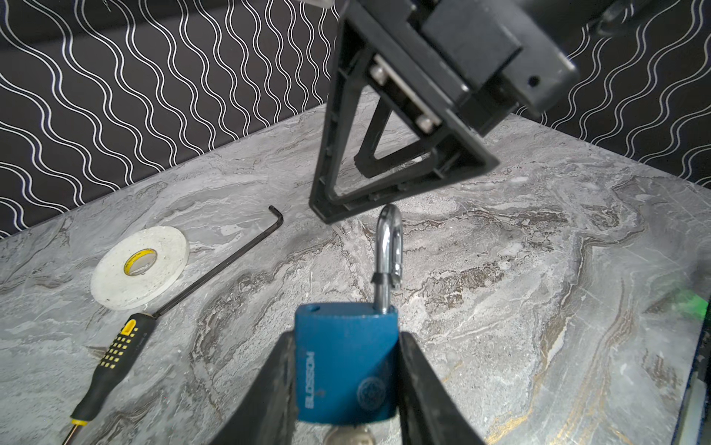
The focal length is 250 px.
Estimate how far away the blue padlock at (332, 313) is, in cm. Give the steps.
Real span ≈ 3.6 cm
Edge pixels: (295, 312), (397, 315)
Span in pixels = √((397 - 295)² + (315 - 312)²) = 102 px
Depth = focal length · real span / span in pixels = 250 · 3.6 / 102 = 8.8 cm
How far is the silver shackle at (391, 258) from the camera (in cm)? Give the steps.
Real span ≈ 1.1 cm
Edge pixels: (375, 257), (402, 260)
Span in pixels = √((402 - 375)² + (260 - 257)²) = 27 px
Depth = focal length · real span / span in pixels = 250 · 1.1 / 27 = 10.2 cm
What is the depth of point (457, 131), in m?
0.074
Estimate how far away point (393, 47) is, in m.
0.074
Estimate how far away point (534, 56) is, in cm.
7.2
